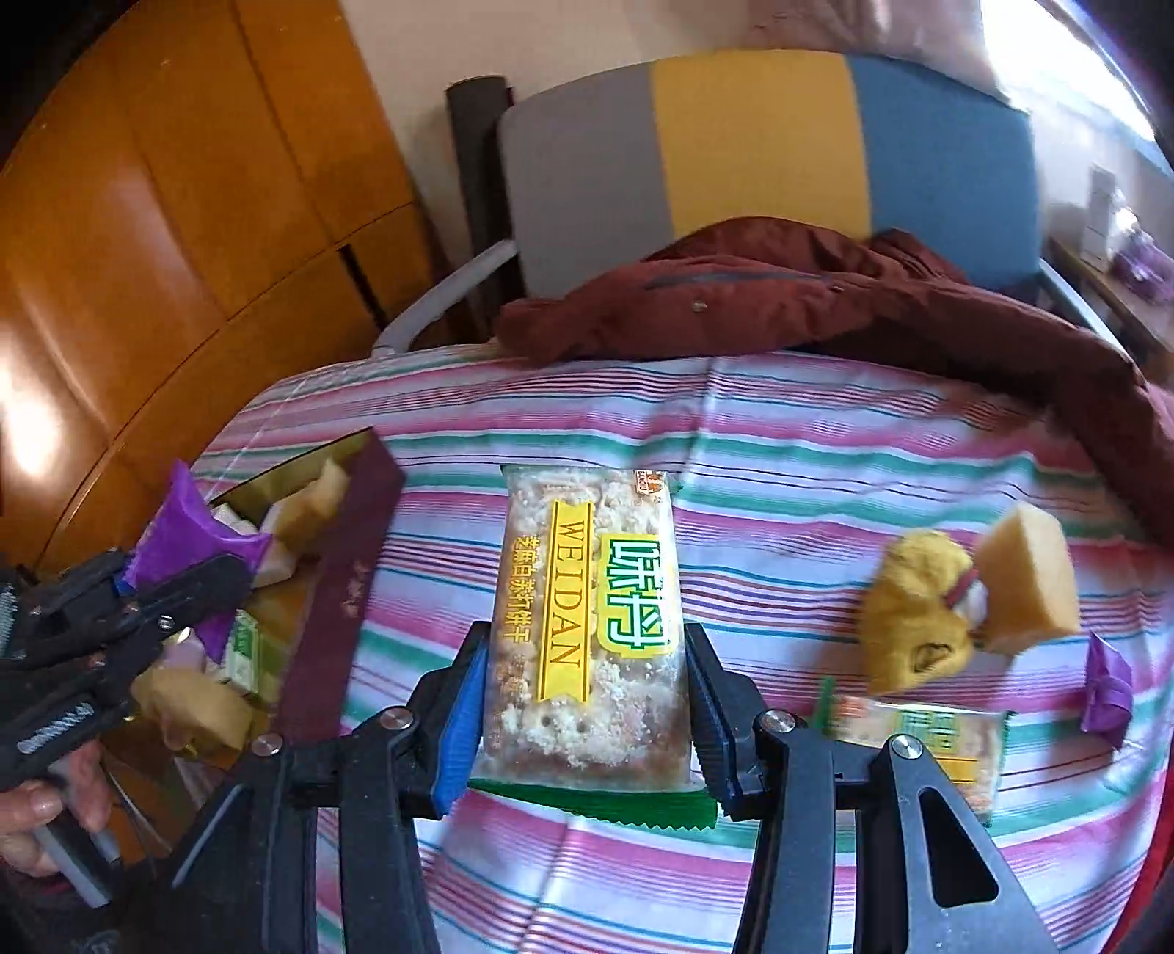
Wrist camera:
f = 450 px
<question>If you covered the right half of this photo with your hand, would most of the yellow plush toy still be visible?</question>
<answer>No.</answer>
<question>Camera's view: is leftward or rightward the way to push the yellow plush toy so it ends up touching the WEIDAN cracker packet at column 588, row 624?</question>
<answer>Leftward.</answer>
